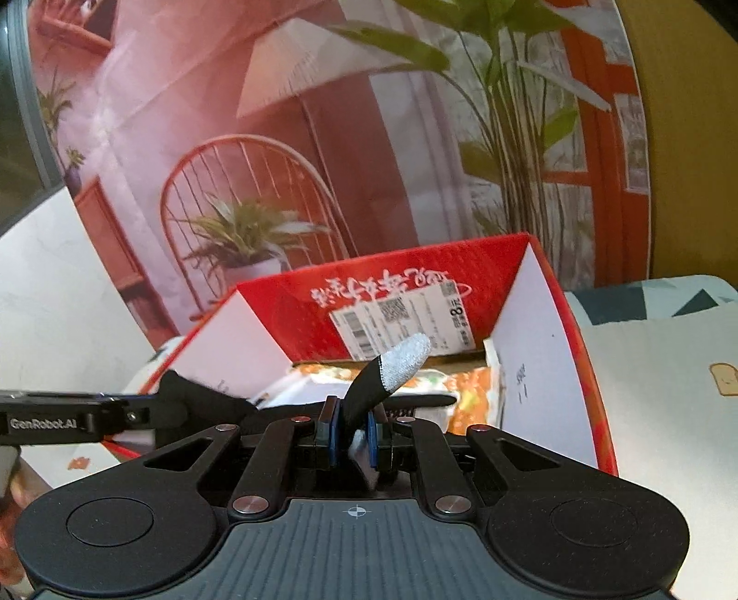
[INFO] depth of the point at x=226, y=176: 54.4cm
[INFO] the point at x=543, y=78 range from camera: 31.6cm
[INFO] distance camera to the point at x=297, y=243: 59.5cm
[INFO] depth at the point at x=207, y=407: 21.1cm
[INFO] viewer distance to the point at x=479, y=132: 39.9cm
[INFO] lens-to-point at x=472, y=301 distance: 29.4cm
